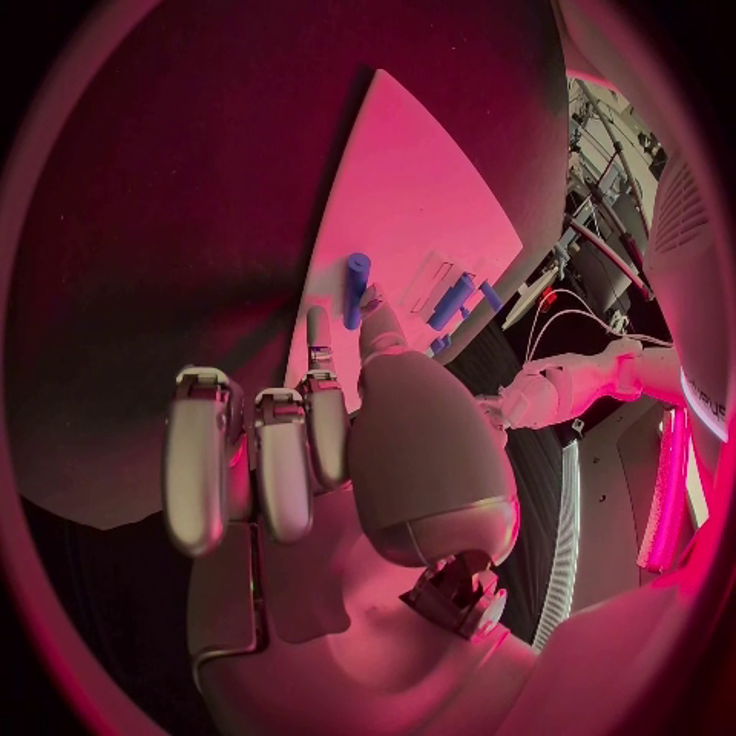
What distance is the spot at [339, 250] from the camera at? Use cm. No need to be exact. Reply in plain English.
In this image, the depth of the spot at [339, 250] is roughly 11 cm.
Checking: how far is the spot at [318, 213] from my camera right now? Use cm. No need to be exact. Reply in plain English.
The range from the camera to the spot at [318, 213] is 9 cm.
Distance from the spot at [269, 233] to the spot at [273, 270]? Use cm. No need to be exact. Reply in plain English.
The direct distance between the spot at [273, 270] and the spot at [269, 233] works out to 2 cm.
